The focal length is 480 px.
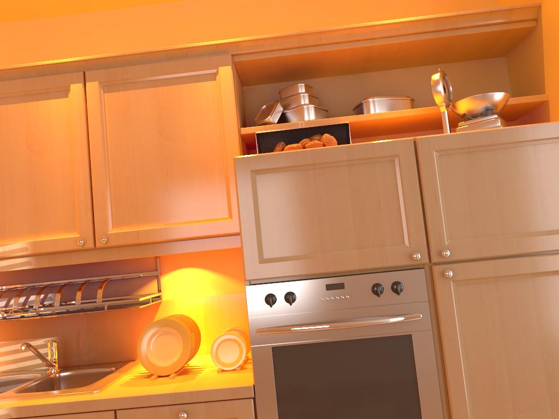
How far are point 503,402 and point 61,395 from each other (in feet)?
4.69

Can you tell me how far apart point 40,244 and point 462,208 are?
156cm

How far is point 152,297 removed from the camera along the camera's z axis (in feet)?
7.14

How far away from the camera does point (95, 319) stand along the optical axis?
7.14 ft

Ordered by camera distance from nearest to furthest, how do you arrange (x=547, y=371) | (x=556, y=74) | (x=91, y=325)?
(x=547, y=371), (x=556, y=74), (x=91, y=325)

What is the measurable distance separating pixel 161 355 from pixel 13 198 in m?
0.86

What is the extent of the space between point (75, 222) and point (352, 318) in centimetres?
113

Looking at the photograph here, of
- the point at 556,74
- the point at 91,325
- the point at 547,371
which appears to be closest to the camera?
the point at 547,371

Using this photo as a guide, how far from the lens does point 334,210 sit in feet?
5.18

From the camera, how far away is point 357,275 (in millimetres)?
1549

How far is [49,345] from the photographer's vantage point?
2.04 m

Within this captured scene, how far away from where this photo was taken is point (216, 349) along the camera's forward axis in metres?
1.79

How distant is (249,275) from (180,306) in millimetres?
723

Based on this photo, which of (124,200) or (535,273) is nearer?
(535,273)

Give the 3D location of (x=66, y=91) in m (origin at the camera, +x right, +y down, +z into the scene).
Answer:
(-0.85, -0.48, 1.95)

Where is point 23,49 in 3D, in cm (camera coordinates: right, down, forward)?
(-123, -76, 232)

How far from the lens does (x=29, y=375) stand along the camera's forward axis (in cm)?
202

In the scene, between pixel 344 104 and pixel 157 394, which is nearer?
pixel 157 394

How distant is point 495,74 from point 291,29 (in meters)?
0.95

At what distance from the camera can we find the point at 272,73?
2109 mm

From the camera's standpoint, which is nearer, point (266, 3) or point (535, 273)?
point (535, 273)

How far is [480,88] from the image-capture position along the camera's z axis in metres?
2.18

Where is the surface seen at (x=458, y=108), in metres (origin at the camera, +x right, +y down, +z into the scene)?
(0.63, -0.35, 1.70)
